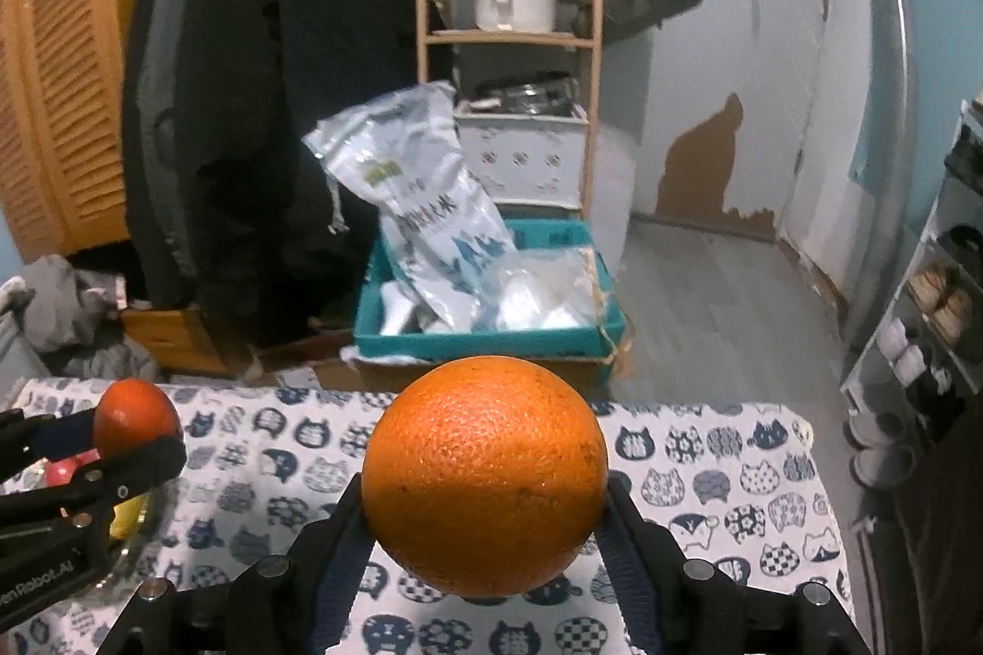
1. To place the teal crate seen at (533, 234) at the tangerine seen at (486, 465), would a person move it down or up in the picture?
down
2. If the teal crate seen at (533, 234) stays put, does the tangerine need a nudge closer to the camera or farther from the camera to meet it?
farther
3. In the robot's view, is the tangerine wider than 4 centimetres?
yes
